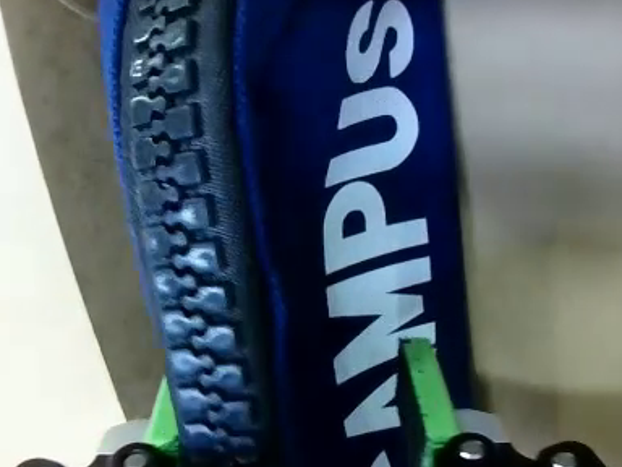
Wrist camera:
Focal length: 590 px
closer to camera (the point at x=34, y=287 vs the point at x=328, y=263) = the point at x=328, y=263
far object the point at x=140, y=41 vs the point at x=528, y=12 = the point at x=528, y=12
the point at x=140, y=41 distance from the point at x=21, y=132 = 62 mm
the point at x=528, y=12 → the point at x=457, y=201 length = 59 mm
